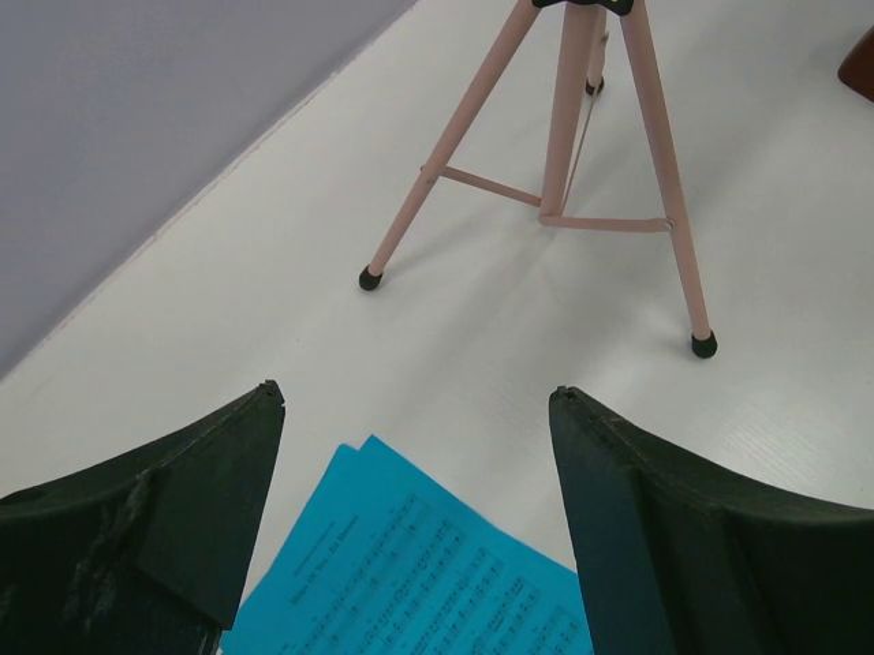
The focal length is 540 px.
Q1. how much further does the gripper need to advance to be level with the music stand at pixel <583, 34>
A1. 9.5 in

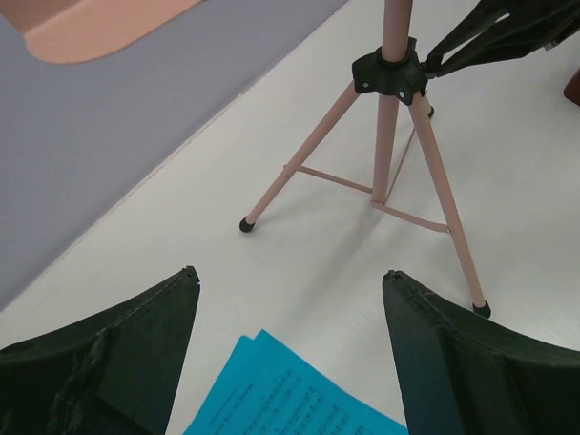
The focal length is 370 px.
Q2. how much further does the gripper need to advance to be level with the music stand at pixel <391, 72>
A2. 8.6 in

